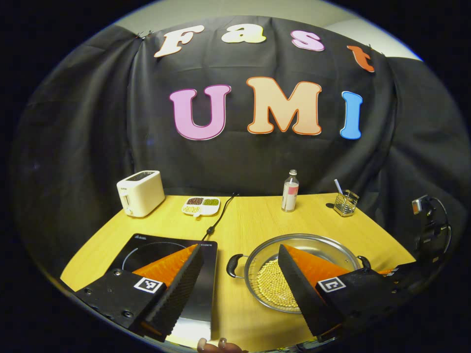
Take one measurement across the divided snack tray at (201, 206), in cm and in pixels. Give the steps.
Real span: about 16.1 cm
Opposite edges: (182, 206), (220, 206)
Apparent span = 220 - 182 = 38 px
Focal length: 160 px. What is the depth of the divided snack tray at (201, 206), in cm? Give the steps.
Distance from the camera = focal length * real span / apparent span = 160 * 16.1 / 38 = 67.8 cm
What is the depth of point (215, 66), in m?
0.531
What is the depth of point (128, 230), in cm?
43.9
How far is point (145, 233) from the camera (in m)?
0.445
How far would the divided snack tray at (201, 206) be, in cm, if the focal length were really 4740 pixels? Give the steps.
Distance from the camera = focal length * real span / apparent span = 4740 * 16.1 / 38 = 2008.3 cm
